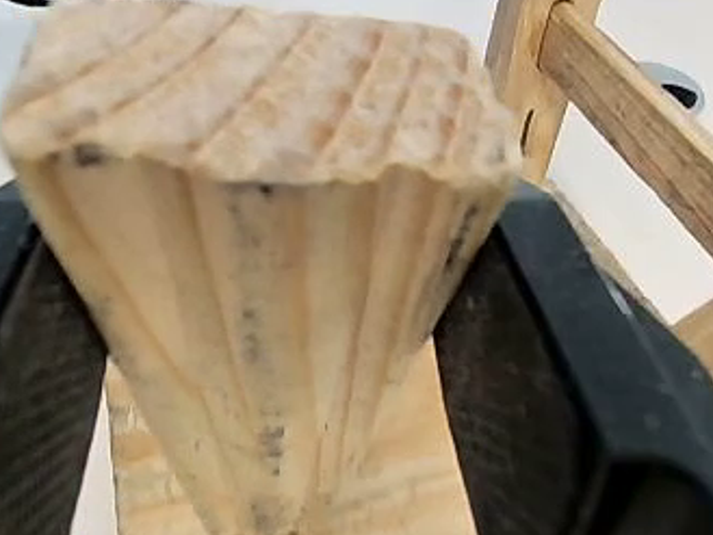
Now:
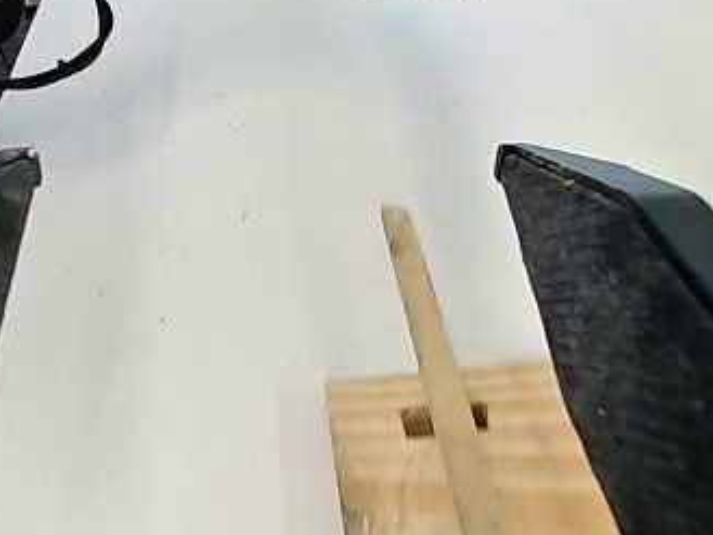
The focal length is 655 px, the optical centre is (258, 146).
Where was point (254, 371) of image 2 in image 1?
hidden
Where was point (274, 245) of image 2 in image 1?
hidden
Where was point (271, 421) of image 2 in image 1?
hidden
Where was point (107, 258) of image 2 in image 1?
out of view
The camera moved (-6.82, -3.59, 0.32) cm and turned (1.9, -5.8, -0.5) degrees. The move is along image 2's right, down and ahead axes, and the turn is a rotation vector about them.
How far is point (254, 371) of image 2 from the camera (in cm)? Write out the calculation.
In image 1: hidden, so can't triangulate
Depth by eye ≈ 34.6 cm
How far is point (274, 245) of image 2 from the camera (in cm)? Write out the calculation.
In image 1: hidden, so can't triangulate
Depth by eye ≈ 41.1 cm
